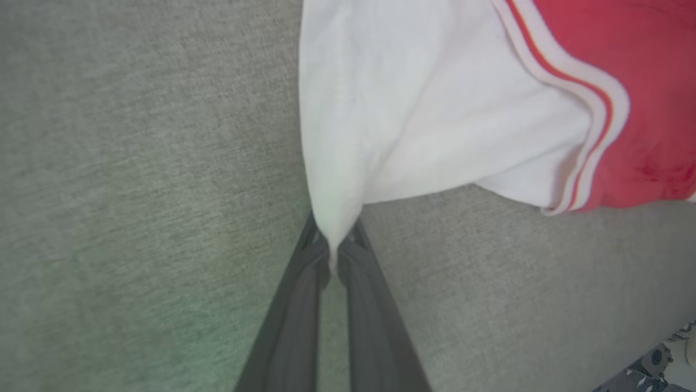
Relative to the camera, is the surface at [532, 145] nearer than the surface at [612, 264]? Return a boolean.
True
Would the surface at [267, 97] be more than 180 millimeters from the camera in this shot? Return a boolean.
False
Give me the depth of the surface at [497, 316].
Close to 112 millimeters.
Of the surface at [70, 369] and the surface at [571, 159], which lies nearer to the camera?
The surface at [70, 369], I think.
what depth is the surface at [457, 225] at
The depth is 106 millimeters.
